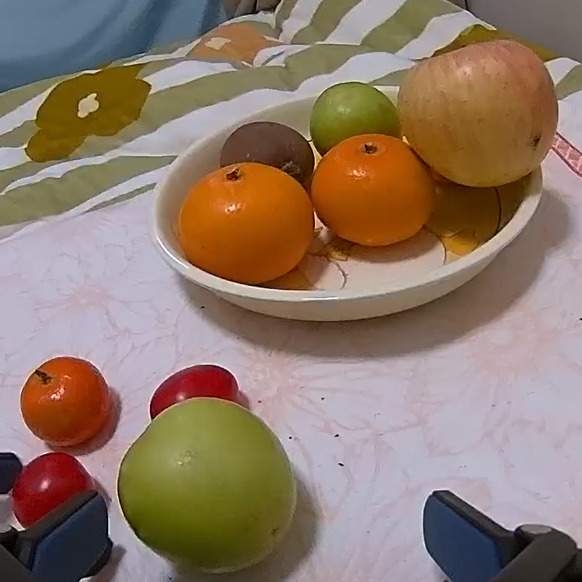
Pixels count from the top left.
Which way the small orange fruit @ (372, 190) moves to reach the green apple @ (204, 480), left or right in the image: left.
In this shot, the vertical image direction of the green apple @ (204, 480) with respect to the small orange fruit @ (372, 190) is down.
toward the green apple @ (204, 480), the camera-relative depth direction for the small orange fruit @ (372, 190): closer
